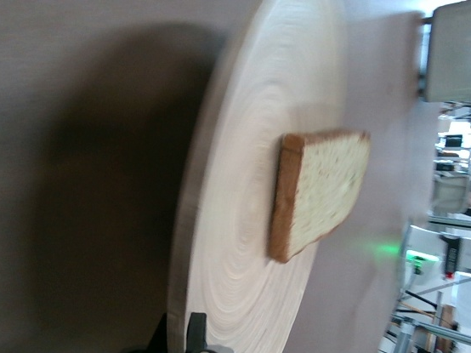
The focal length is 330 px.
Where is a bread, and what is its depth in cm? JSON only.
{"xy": [320, 191], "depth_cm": 27.3}
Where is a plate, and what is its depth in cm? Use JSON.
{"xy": [252, 170], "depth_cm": 21.4}
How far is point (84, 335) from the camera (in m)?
0.182
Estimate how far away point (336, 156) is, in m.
0.279
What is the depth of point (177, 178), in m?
0.224
